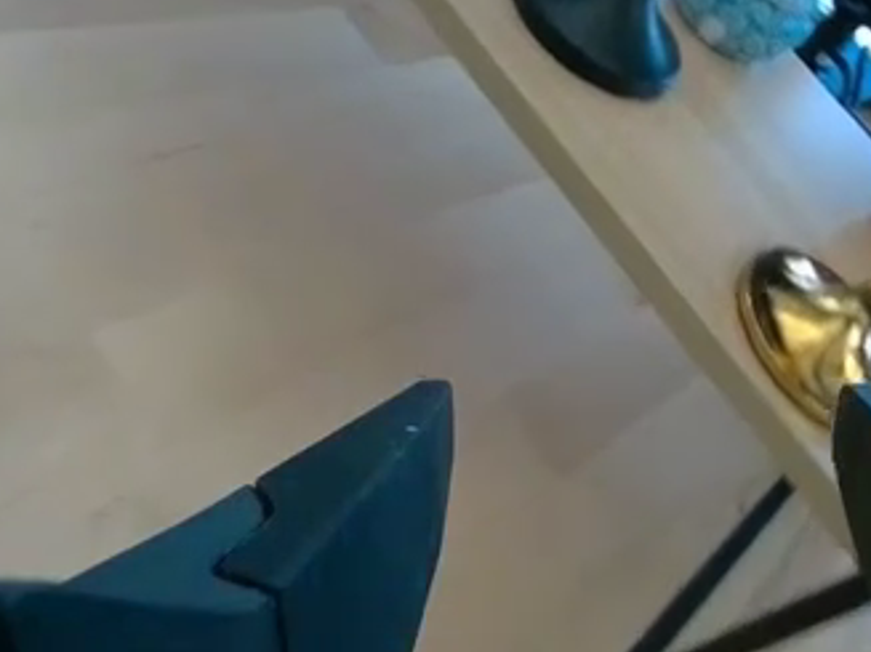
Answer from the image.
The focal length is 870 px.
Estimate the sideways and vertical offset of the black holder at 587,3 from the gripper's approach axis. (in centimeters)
Left by 0.2 centimeters, then up by 4.0 centimeters.

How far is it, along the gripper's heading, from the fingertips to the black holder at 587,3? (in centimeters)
About 20.8 centimeters.

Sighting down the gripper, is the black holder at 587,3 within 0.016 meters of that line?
No.

